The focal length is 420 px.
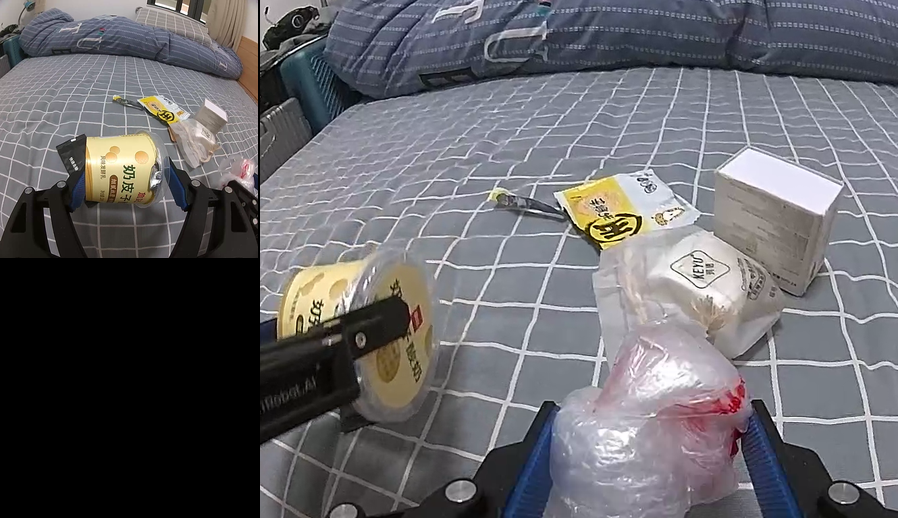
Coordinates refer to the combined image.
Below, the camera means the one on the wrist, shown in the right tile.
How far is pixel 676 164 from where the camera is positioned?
395 millimetres

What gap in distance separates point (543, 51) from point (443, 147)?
32.5cm

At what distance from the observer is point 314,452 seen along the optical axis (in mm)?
210

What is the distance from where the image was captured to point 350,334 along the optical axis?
13.8 cm

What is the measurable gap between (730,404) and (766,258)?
0.562ft

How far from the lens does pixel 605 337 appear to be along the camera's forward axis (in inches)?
8.88

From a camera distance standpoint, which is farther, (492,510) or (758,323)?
(758,323)

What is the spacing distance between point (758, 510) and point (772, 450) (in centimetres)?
9.6

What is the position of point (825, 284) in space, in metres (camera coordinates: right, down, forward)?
(0.160, 0.014, 0.239)

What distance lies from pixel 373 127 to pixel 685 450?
0.914 m

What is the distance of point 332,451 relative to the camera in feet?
0.690

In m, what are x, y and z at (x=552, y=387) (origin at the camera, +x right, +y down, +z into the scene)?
(-0.016, 0.070, 0.224)

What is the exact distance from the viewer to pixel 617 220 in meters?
0.315

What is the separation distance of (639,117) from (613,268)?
0.347 metres

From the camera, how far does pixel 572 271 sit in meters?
0.295

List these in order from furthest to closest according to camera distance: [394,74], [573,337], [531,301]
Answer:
[394,74], [531,301], [573,337]

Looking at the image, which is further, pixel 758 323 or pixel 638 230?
pixel 638 230

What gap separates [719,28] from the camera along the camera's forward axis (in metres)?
0.616

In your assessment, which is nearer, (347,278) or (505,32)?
(347,278)

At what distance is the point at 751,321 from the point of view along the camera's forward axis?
20.2 centimetres

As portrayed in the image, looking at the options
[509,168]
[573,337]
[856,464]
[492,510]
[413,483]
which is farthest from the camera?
[509,168]

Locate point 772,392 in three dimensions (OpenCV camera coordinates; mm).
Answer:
(98, 68, 189)

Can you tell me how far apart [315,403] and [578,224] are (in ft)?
0.795
